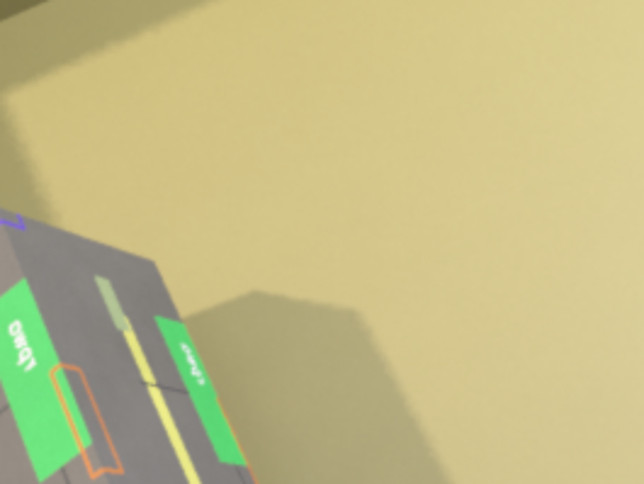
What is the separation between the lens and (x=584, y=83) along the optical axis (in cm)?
50.2

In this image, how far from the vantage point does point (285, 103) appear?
0.518 meters

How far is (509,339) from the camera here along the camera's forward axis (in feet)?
1.519

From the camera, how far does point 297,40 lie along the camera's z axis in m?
0.530
